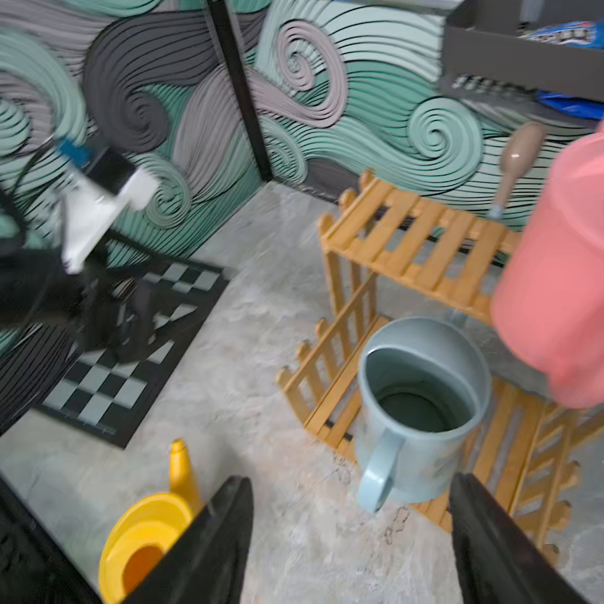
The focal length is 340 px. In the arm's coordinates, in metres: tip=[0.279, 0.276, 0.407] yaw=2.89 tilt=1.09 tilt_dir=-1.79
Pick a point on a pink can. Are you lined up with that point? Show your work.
Pink can: at (585, 293)
Where the gripper would land if it went straight down: (364, 544)
Offset right in the image: about 0.121 m
Offset up in the image: about 0.090 m
Image right, in the arm's axes = (cos(yaw), sin(yaw)) = (cos(2.89), sin(2.89)) = (-0.969, 0.249)
Image up, in the arm's axes = (-sin(yaw), cos(yaw)) = (-0.249, -0.969)
Move = offset right * image right + offset up * image up = 0.121 * (-0.969, 0.249) + 0.090 * (-0.249, -0.969) = (-0.140, -0.057) m
New position = tip + move = (0.279, 0.276) + (-0.140, -0.057) = (0.139, 0.219) m
Length of the move = sqrt((-0.140)^2 + (-0.057)^2) = 0.151 m
Lined up (within 0.02 m)? 0.151 >= 0.02, so no
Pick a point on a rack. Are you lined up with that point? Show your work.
Rack: at (418, 235)
Where the gripper would land if it went straight down: (364, 544)
Offset right in the image: about 0.064 m
Offset up in the image: about 0.222 m
Image right, in the arm's axes = (cos(yaw), sin(yaw)) = (cos(2.89), sin(2.89)) = (-0.969, 0.249)
Image up, in the arm's axes = (-sin(yaw), cos(yaw)) = (-0.249, -0.969)
Move = offset right * image right + offset up * image up = 0.064 * (-0.969, 0.249) + 0.222 * (-0.249, -0.969) = (-0.117, -0.199) m
New position = tip + move = (0.279, 0.276) + (-0.117, -0.199) = (0.162, 0.077) m
Length of the move = sqrt((-0.117)^2 + (-0.199)^2) = 0.231 m
Lined up (within 0.02 m)? 0.231 >= 0.02, so no
